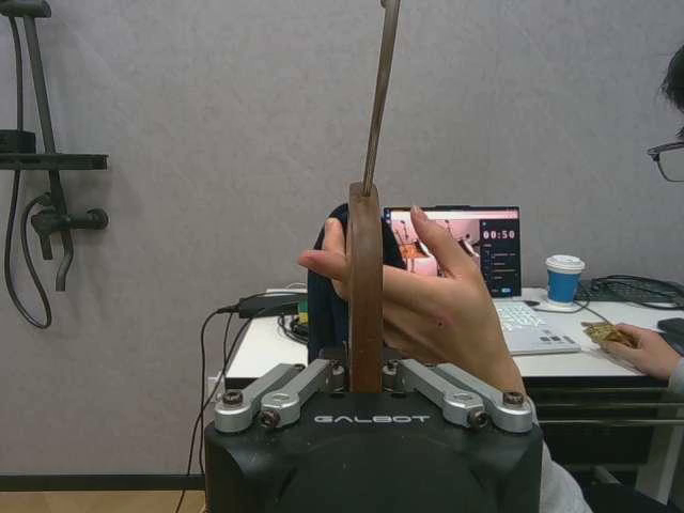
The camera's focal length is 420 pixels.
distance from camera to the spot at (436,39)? I'd estimate 110.4 cm.
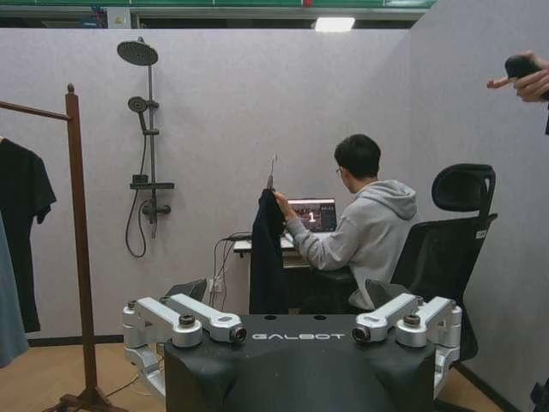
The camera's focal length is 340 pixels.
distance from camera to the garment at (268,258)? I'd estimate 122.6 cm.
